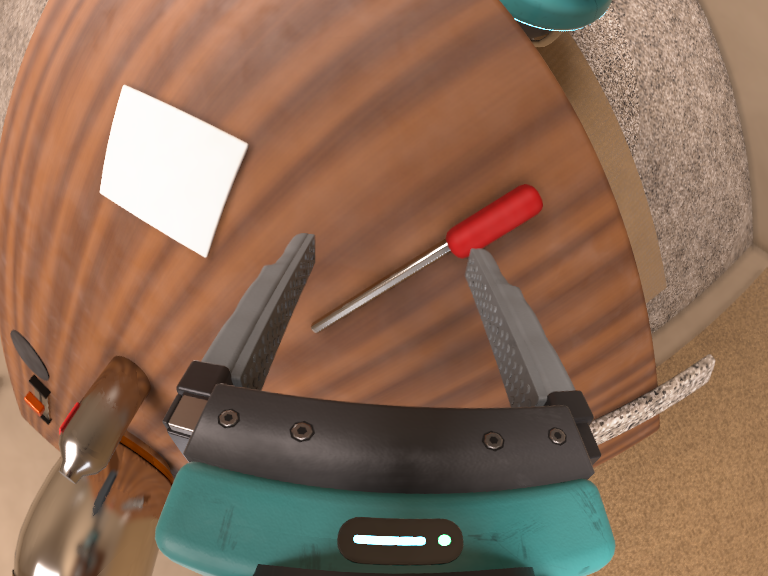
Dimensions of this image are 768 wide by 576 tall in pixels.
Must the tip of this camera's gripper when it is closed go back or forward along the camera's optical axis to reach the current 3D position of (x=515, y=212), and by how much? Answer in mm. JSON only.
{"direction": "forward", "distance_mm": 21}

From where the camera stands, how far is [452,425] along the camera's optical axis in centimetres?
5.9

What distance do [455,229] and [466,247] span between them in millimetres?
14

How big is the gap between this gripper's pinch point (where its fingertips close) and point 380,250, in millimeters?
62

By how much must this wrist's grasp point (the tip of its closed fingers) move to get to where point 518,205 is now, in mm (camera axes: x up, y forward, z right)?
(35, 19, 80)

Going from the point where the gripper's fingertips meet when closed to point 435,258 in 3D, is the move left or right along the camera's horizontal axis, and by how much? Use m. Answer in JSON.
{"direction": "right", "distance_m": 0.031}

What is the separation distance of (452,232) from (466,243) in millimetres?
12

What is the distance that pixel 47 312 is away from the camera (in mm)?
282

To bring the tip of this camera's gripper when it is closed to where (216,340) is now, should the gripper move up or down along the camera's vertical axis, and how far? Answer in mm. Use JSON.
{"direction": "down", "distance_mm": 33}

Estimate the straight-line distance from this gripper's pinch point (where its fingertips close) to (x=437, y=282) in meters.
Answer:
0.083

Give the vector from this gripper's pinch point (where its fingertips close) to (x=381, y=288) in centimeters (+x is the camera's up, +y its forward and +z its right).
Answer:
(-1.8, 6.7, -0.6)

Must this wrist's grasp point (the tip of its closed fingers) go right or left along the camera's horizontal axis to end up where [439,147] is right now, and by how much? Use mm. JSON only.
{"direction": "right", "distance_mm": 31}

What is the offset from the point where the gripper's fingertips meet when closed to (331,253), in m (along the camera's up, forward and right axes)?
(0.008, 0.063, -0.042)

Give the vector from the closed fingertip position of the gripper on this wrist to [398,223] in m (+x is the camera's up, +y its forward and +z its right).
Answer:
(0.027, 0.050, 0.006)

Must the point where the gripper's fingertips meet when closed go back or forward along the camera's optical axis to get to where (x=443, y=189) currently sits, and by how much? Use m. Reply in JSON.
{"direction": "forward", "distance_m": 0.036}

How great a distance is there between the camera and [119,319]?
0.905 ft

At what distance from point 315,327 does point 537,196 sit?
0.192 meters

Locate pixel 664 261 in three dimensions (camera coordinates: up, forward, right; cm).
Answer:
(11.3, 100.5, 120.1)

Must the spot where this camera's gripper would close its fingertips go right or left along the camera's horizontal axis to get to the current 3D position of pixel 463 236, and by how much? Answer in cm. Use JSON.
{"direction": "right", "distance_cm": 4.6}

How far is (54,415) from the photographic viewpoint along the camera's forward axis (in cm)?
48.0
